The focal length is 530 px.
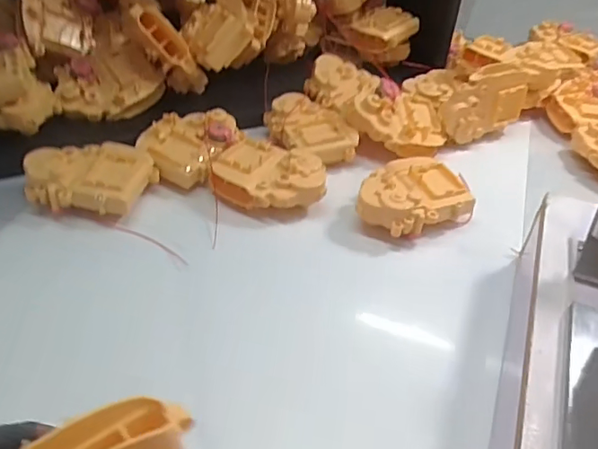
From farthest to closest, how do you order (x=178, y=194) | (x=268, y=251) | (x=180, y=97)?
(x=180, y=97) → (x=178, y=194) → (x=268, y=251)

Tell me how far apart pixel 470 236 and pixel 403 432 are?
0.637 feet

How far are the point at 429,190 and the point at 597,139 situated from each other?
211 mm

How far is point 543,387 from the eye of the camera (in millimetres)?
266

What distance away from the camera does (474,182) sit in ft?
1.677

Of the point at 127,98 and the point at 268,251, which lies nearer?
the point at 268,251

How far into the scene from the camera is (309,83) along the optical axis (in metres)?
0.551

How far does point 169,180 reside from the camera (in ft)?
1.528

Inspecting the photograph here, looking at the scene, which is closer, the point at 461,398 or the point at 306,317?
the point at 461,398

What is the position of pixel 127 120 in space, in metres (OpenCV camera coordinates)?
(-0.172, -0.104, 0.536)

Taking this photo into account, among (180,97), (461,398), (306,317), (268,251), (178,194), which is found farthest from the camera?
(180,97)

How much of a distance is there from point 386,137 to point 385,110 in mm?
26

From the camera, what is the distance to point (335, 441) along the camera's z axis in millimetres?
312

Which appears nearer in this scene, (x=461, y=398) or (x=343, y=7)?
(x=461, y=398)

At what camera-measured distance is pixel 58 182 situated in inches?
16.57

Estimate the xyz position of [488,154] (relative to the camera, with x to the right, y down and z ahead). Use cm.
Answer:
(19.6, -7.2, 55.2)

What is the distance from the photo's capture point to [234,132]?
49.4cm

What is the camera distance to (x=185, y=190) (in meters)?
0.467

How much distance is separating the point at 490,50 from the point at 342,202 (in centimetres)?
25.8

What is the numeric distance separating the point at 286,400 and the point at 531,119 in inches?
17.70

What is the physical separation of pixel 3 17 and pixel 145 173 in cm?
22.0

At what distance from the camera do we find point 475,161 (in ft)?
1.777

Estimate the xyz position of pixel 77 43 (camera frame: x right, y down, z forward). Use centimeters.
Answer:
(-22.1, -18.0, 53.1)
